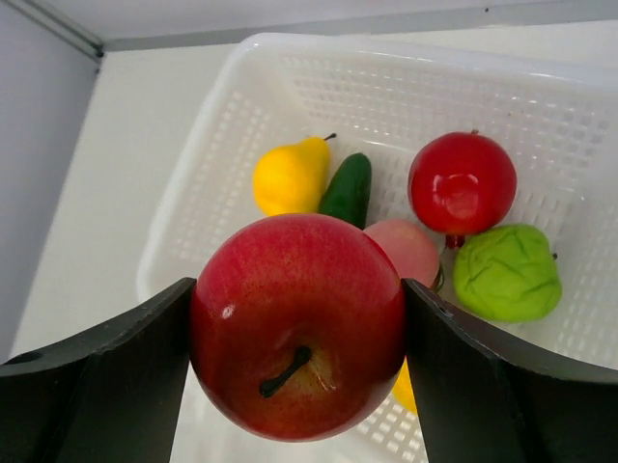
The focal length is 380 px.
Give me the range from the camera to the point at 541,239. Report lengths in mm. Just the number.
248
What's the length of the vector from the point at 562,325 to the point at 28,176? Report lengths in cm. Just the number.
73.5
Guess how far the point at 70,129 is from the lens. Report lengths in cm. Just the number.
64.5
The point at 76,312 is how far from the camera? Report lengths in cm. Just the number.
51.2
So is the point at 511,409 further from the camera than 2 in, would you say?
yes
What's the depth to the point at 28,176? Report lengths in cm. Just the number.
60.5
